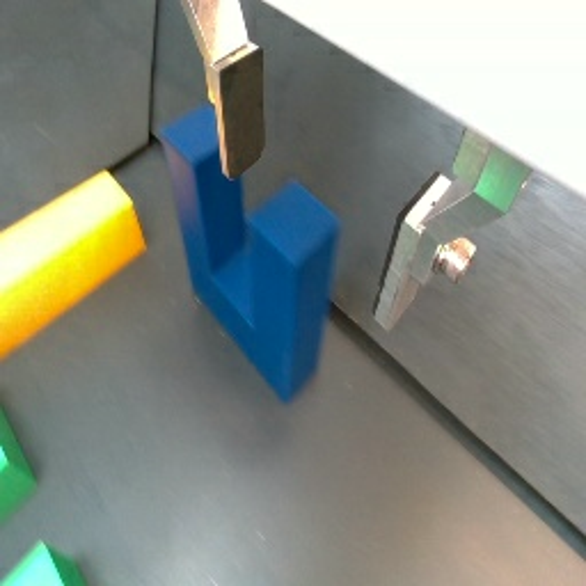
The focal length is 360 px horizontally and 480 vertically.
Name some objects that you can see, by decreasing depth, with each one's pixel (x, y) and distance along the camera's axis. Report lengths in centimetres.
yellow block: [51, 259], 22.9 cm
blue U-shaped block: [266, 275], 16.8 cm
green block: [502, 177], 8.8 cm

